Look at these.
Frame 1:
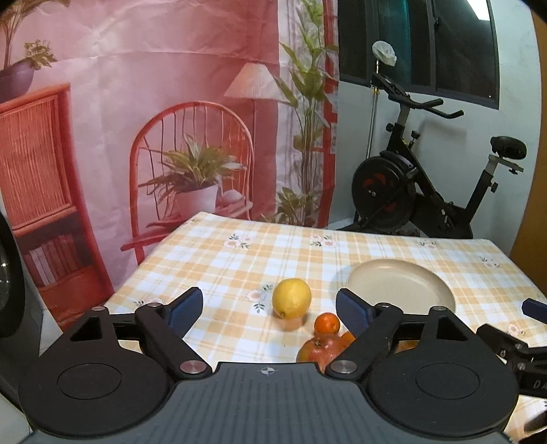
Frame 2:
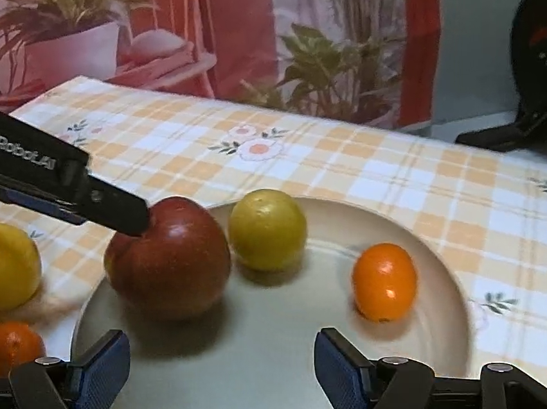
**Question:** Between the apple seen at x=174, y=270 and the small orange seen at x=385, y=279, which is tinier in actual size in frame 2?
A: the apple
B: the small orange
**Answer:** B

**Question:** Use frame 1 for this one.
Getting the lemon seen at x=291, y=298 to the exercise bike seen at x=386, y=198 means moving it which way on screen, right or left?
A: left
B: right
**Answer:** B

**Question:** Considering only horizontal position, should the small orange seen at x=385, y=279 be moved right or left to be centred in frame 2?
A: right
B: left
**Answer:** B

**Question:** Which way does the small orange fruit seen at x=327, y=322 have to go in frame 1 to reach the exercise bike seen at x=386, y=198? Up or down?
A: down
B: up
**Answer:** B

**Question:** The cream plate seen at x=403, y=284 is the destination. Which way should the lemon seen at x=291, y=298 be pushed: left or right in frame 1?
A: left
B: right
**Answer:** B

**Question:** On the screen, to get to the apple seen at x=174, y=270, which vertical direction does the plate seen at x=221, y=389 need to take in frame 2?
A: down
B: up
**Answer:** B

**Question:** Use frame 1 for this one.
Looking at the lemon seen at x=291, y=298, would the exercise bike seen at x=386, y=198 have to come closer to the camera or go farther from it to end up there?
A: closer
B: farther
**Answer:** A

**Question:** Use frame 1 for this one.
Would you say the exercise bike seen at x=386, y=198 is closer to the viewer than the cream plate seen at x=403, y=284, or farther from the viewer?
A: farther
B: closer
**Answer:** A

